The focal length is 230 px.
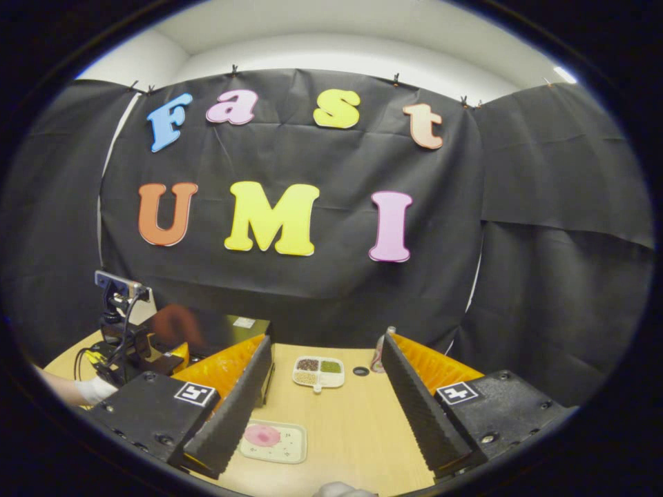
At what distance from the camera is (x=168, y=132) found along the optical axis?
689 millimetres

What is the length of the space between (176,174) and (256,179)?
0.386 m

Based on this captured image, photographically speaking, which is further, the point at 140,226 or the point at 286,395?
the point at 140,226

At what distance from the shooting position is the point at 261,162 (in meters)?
0.786

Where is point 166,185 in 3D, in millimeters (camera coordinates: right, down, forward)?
(-717, -321, 726)

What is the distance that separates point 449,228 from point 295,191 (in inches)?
25.60

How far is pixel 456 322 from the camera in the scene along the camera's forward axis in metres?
0.851

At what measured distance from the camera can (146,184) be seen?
2.323 ft

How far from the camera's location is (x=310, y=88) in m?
0.780

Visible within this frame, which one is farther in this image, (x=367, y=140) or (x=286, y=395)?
(x=367, y=140)

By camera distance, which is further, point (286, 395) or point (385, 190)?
point (385, 190)

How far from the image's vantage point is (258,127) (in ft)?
2.531

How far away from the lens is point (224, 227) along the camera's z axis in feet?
2.551

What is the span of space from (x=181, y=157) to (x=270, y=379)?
1037 mm

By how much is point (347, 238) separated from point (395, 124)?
62.4 cm

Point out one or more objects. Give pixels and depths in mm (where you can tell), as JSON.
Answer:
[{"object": "divided dish", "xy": [318, 373], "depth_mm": 572}, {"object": "small tray", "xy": [273, 442]}, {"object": "wooden table", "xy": [356, 429]}]

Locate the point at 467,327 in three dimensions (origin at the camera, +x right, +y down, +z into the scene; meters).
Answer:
(0.617, 0.395, 0.793)
